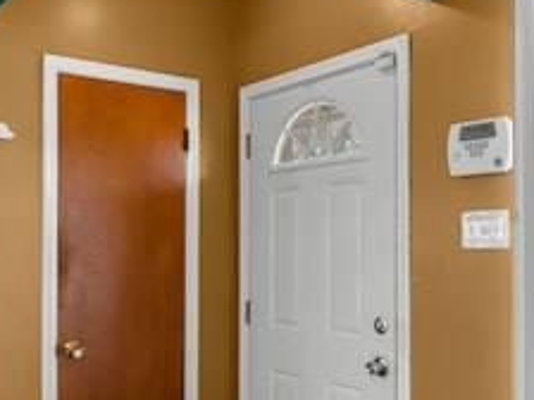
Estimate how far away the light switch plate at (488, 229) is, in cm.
246.3
